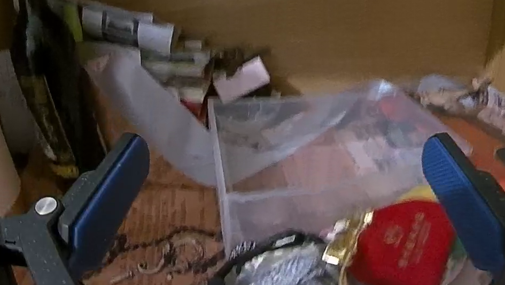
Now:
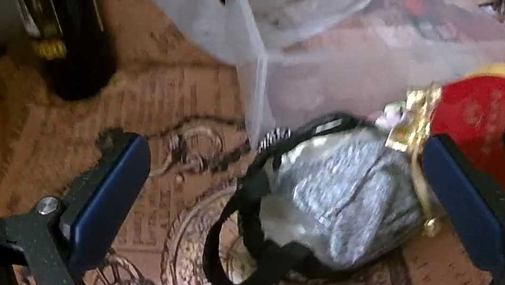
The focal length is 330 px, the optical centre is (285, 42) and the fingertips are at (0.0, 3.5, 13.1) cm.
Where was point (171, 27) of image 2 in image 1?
[162, 158]
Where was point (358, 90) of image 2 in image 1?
[315, 209]
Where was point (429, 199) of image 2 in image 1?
out of view
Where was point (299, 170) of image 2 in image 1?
[252, 276]
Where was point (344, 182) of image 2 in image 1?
out of view
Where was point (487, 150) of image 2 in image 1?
[404, 262]
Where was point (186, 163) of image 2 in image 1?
[175, 265]
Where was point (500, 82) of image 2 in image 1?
[424, 205]
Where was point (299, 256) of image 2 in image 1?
out of view
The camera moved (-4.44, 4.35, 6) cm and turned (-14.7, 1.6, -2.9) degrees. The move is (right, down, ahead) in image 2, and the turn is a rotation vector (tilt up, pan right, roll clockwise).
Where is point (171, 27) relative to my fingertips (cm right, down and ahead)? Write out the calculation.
In image 1: (162, 158)
Lens distortion: too large to triangulate
Depth by eye ~ 25.4 cm
Right of the camera ~ -9.2 cm
Down from the camera ~ -1.2 cm
From the fingertips = (right, down, depth) - fingertips = (-9.2, -1.2, 25.4) - (0.0, 3.5, 13.1) = (-9.2, -4.7, 12.3) cm
Would the fingertips close on that exact spot? no
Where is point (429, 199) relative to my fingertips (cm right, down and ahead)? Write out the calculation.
In image 1: out of view, so can't triangulate
Depth by eye ~ 14.8 cm
Right of the camera ~ 7.6 cm
Down from the camera ~ 8.3 cm
From the fingertips = (right, down, depth) - fingertips = (7.6, 8.3, 14.8) - (0.0, 3.5, 13.1) = (7.6, 4.8, 1.7) cm
Would the fingertips close on that exact spot? no
